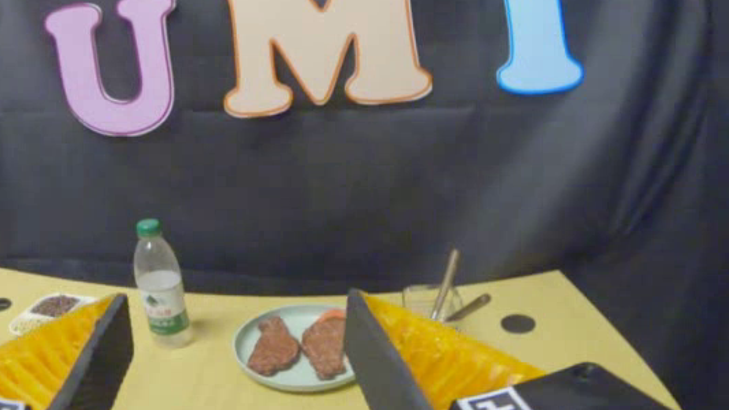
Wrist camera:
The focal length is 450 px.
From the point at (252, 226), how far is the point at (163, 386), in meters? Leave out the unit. 0.384
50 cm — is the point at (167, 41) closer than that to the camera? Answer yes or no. No
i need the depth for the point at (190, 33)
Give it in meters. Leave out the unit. 0.670
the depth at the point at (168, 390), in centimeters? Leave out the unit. 50.3
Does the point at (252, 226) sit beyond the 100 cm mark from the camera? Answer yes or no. No
